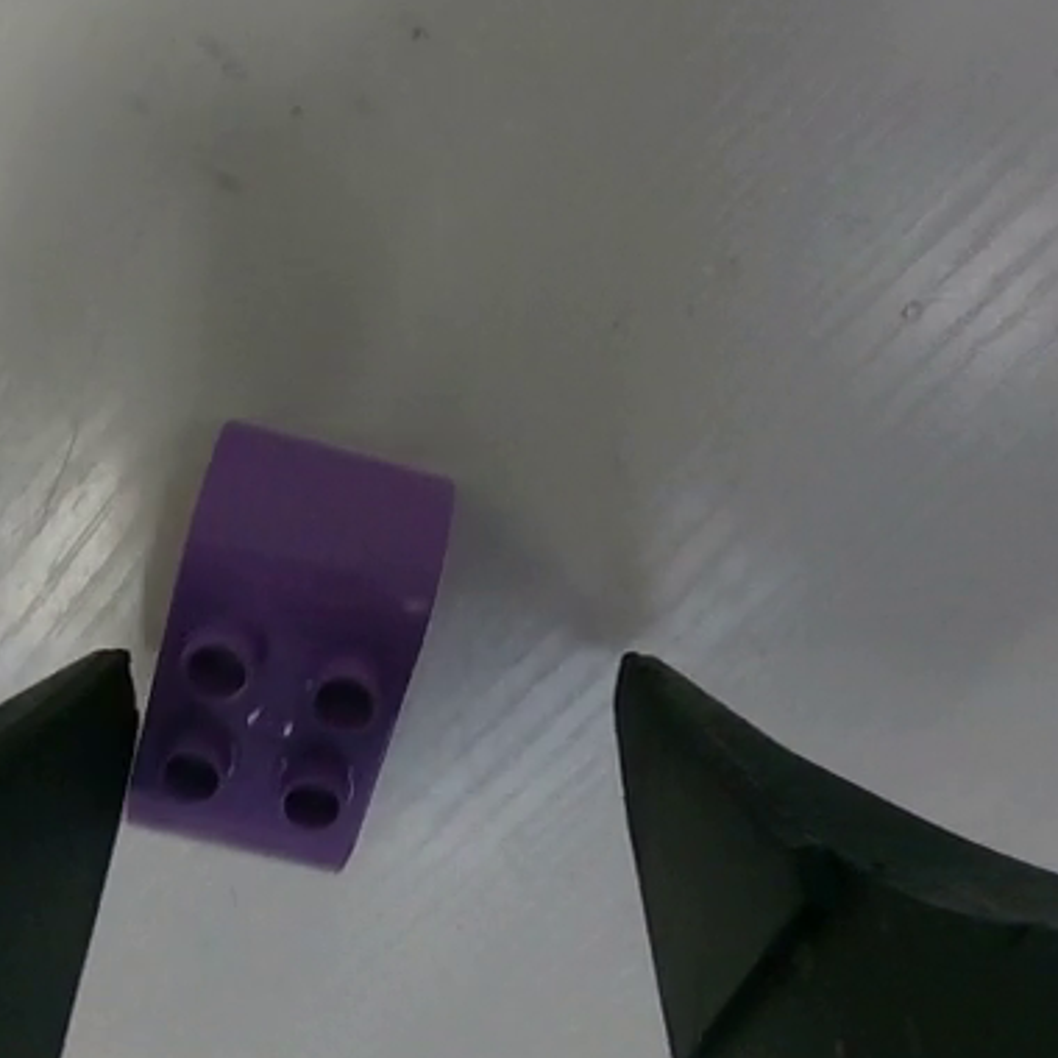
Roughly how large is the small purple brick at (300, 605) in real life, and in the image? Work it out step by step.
Physical size ≈ 5.4 cm
Endpoints: (241, 845), (339, 453)
Size in the image = sqrt((339 - 241)^2 + (845 - 453)^2) = 404 px
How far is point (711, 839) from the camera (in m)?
0.104
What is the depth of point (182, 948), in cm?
18.1
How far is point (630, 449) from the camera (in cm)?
14.6
